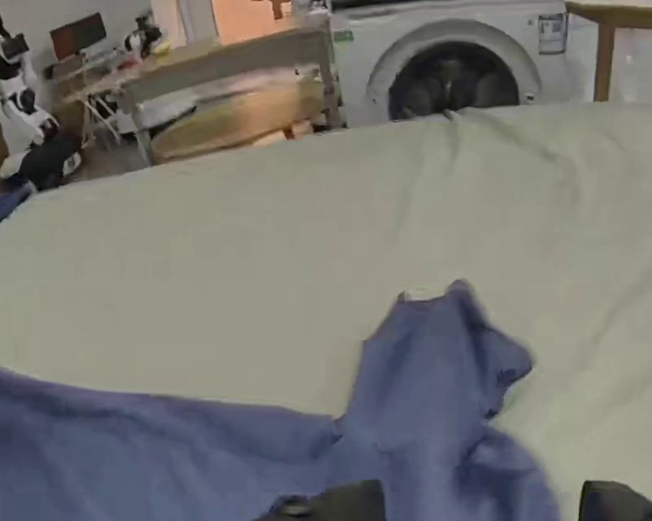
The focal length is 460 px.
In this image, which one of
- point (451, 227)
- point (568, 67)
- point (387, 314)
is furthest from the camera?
point (568, 67)

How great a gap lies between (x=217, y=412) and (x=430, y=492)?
16.2 centimetres

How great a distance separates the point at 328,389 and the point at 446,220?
0.233 meters

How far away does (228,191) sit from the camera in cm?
71.1

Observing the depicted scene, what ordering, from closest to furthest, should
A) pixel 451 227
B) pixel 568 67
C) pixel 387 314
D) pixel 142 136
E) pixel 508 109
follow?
pixel 387 314 → pixel 451 227 → pixel 508 109 → pixel 568 67 → pixel 142 136

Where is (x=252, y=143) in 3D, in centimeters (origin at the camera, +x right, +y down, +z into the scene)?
(-24.2, -36.0, 144.0)

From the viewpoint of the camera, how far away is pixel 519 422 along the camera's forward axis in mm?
261

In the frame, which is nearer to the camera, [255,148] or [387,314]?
[387,314]

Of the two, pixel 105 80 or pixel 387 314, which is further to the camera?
pixel 105 80

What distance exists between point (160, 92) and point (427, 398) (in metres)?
1.484

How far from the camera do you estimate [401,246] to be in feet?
1.502

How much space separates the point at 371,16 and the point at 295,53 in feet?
1.129

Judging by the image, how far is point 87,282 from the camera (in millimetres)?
592

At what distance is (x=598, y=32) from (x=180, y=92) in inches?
49.31

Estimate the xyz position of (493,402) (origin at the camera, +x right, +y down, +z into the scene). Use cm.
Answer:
(10.1, 9.0, 26.5)

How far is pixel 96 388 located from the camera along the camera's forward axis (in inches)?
16.14

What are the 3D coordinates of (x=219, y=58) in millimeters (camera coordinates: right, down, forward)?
(-348, -584, 1305)

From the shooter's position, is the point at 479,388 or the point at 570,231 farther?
the point at 570,231

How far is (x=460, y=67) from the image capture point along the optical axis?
3.589 feet

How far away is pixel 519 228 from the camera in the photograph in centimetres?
42.9

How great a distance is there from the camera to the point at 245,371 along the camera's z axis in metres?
0.375

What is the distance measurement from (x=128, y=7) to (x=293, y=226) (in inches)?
240.75

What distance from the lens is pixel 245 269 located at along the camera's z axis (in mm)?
503
